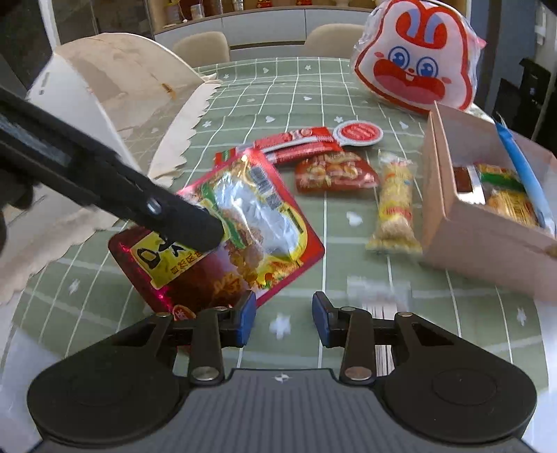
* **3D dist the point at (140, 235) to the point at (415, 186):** 0.251 m
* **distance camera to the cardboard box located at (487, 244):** 0.141 m
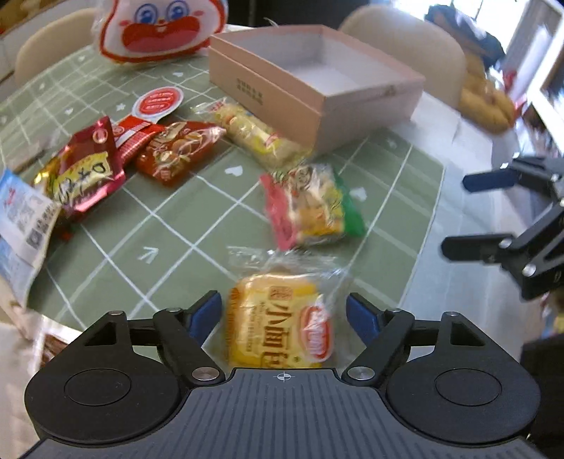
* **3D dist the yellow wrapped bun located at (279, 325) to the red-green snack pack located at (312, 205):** 0.093 m
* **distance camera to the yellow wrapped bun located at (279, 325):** 0.121 m
